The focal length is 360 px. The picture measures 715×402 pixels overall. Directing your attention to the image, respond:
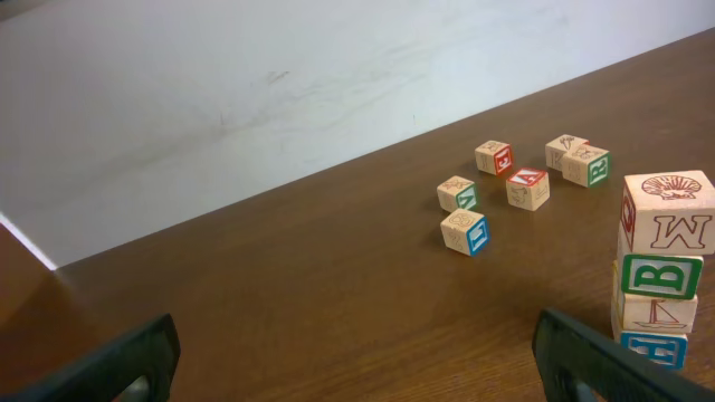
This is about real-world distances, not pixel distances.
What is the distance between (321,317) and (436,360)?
4.66 inches

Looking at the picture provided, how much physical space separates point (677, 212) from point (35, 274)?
32.56 inches

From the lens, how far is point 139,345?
0.077 meters

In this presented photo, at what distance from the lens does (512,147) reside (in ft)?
1.593

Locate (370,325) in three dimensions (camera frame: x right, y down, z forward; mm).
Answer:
(10, 107, 314)

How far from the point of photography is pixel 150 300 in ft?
1.506

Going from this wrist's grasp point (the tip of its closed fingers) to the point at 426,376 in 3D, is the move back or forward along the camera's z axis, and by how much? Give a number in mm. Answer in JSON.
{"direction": "forward", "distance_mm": 163}

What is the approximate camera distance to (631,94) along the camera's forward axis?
1.655 feet

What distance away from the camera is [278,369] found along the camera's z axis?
0.306m

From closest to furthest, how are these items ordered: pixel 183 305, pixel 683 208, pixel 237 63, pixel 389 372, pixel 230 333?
1. pixel 683 208
2. pixel 389 372
3. pixel 230 333
4. pixel 183 305
5. pixel 237 63

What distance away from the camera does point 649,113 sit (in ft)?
1.474

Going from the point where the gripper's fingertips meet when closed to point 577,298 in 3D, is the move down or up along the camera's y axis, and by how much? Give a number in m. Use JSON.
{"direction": "down", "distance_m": 0.039}

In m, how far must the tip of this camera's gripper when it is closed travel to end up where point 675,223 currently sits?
0.166

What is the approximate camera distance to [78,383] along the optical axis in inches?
2.42

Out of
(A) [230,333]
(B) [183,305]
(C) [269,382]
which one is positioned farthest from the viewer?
(B) [183,305]

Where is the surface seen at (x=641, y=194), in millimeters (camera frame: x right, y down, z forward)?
(139, -4, 177)

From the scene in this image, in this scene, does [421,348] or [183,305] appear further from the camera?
[183,305]

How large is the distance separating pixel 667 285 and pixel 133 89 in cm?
63.2

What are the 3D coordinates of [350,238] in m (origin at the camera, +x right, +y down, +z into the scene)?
(-0.011, 0.043, 0.431)

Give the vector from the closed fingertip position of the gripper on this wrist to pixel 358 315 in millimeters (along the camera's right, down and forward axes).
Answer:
(0, 69, 233)

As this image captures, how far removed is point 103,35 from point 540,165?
1.961 ft

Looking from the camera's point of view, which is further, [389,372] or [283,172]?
[283,172]

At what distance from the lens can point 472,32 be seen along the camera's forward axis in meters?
0.555

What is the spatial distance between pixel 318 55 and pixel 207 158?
0.244m

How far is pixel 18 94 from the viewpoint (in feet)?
1.668

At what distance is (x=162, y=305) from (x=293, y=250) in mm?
174

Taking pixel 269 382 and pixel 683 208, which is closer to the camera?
pixel 683 208
